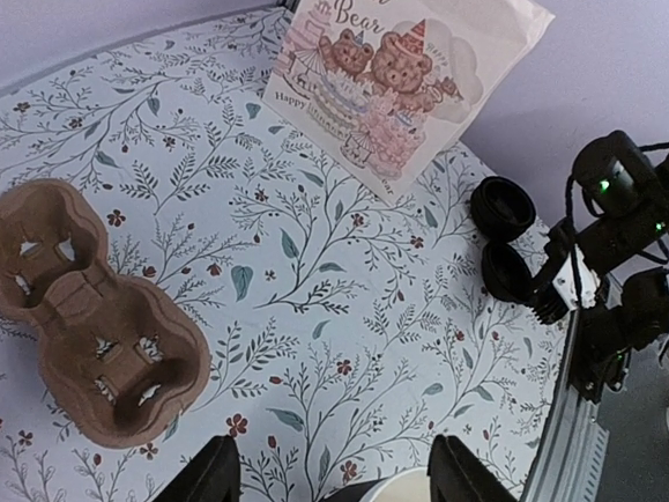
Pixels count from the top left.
### Tell me the distance from the camera to the surface at (394, 27). Report lengths in cm. Return JSON.
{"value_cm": 32.6}

### Which lies at a shorter distance from the camera: the surface at (368, 193) or the surface at (266, 1)? Return JSON.
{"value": "surface at (368, 193)"}

### depth check: the surface at (32, 299) vs the surface at (275, 100), which is farther
Return JSON.
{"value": "surface at (275, 100)"}

### For this image, determine the depth of the surface at (615, 322). Report lengths in cm. Return JSON.
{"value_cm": 43.8}

### Depth estimate for the surface at (45, 172), please. Report lengths in cm. Return JSON.
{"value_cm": 29.5}

### What is the distance between the surface at (394, 27) and the surface at (368, 193), measured point to point? Report lengths in cm. Return JSON.
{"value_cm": 19.0}

